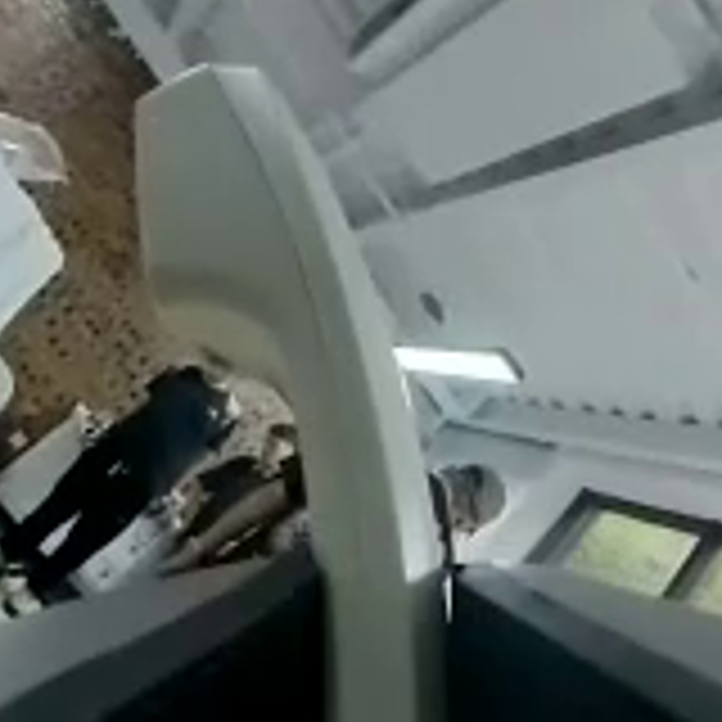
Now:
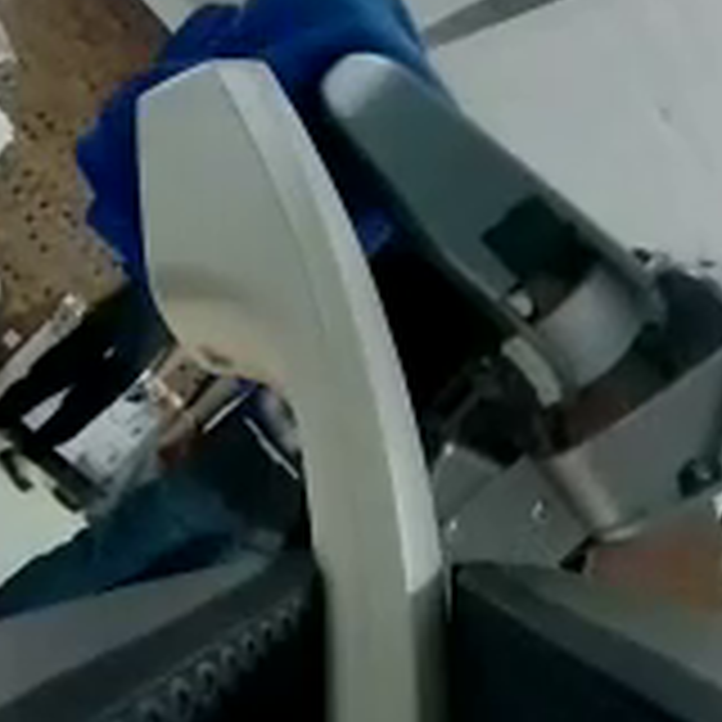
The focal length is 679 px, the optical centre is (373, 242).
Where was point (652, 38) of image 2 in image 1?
[681, 200]
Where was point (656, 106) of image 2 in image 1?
[683, 266]
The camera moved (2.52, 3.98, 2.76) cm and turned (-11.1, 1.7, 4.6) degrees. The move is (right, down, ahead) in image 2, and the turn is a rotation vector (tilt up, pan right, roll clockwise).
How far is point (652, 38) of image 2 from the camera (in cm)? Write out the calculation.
In image 1: (681, 200)
Lens distortion: too large to triangulate
Depth ≈ 234.0 cm
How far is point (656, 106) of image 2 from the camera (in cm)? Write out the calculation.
In image 1: (683, 266)
Lens distortion: too large to triangulate
Depth ≈ 258.3 cm
